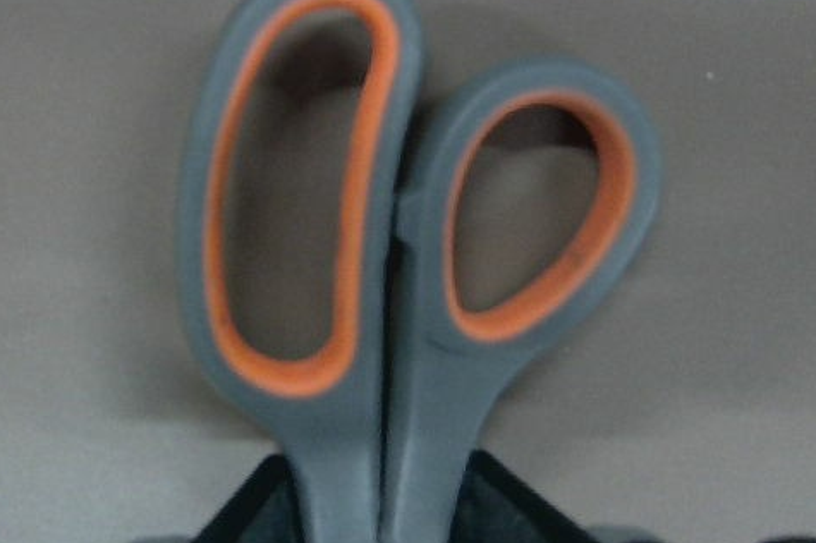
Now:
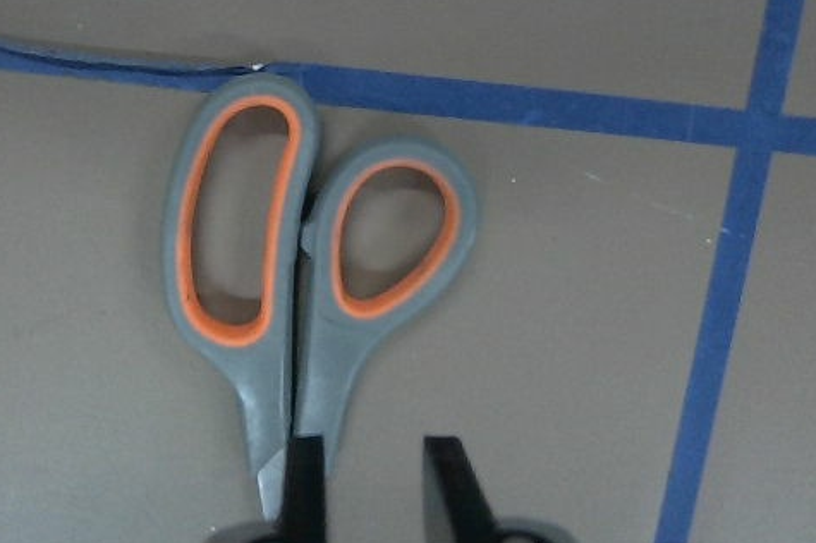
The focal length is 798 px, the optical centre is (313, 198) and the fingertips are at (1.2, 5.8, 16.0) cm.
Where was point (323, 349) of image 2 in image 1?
[431, 392]
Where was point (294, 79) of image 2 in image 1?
out of view
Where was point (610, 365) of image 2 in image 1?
out of view
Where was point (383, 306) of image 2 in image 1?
[522, 319]
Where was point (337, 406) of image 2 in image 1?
[452, 479]
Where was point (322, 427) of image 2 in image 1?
[427, 514]
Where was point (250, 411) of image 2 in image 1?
[318, 495]
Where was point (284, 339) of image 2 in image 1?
[370, 380]
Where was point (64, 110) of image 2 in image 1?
[35, 4]
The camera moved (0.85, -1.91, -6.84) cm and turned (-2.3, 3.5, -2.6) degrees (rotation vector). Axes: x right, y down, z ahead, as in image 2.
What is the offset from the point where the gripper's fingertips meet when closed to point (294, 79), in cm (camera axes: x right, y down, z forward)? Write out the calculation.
Same point in image 1: out of view, so can't triangulate
Estimated depth ≈ 20.1 cm
Right of the camera = (x - centre x) * depth / focal length = (294 - 313) * 20.1 / 798 = -0.5 cm
Down from the camera = (y - centre y) * depth / focal length = (79 - 198) * 20.1 / 798 = -3.0 cm
From the fingertips = (right, down, depth) - fingertips = (-0.5, -3.0, 20.1) - (1.2, 5.8, 16.0) = (-1.7, -8.8, 4.1) cm
Between the fingers? no
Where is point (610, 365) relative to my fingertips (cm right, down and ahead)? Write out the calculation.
Same point in image 1: out of view, so can't triangulate
Estimated depth ≈ 22.0 cm
Right of the camera = (x - centre x) * depth / focal length = (610 - 313) * 22.0 / 798 = 8.2 cm
Down from the camera = (y - centre y) * depth / focal length = (365 - 198) * 22.0 / 798 = 4.6 cm
From the fingertips = (right, down, depth) - fingertips = (8.2, 4.6, 22.0) - (1.2, 5.8, 16.0) = (7.0, -1.2, 6.0) cm
Between the fingers? no
